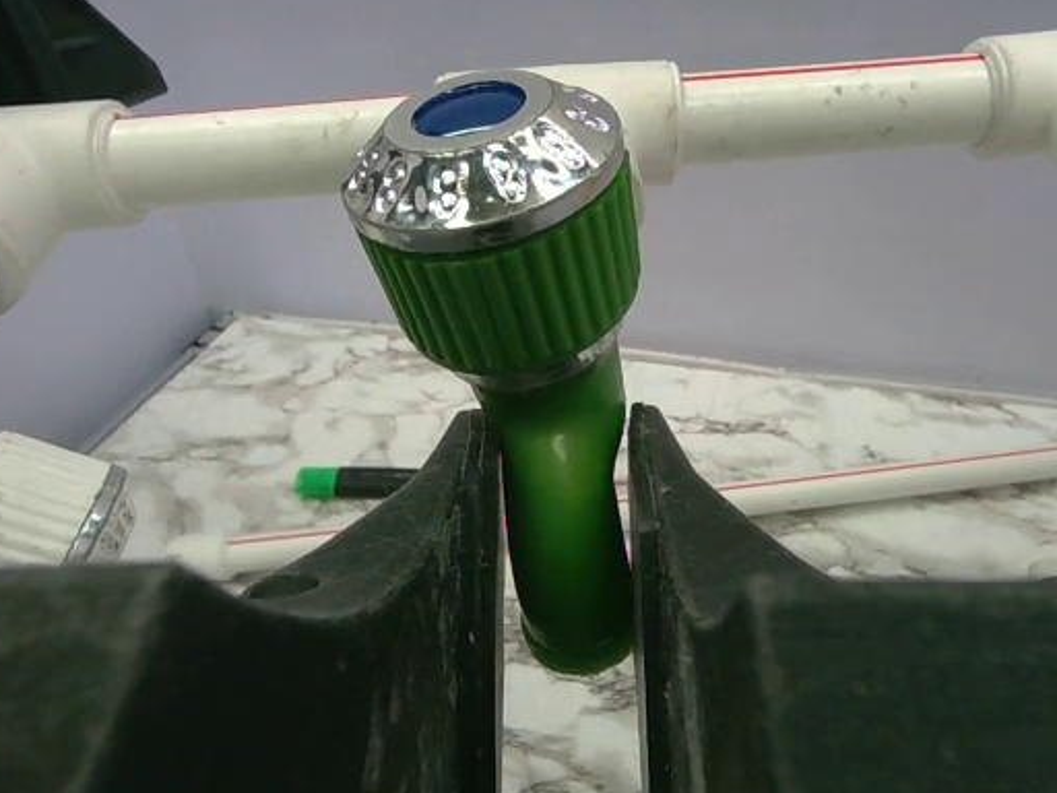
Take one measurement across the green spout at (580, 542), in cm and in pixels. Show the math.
True size ≈ 4.4 cm
Opposite edges: (550, 385), (605, 667)
Size in pixels = √((605 − 550)² + (667 − 385)²) = 287 px
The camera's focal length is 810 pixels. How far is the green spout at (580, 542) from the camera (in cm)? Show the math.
Depth = focal length × true size ÷ size in pixels = 810 × 4.4 ÷ 287 = 12.4 cm
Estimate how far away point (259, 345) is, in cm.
81.5
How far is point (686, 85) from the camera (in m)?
0.21
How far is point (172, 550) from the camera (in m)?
0.59
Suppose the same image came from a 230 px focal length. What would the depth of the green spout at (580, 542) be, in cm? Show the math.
Depth = focal length × true size ÷ size in pixels = 230 × 4.4 ÷ 287 = 3.5 cm
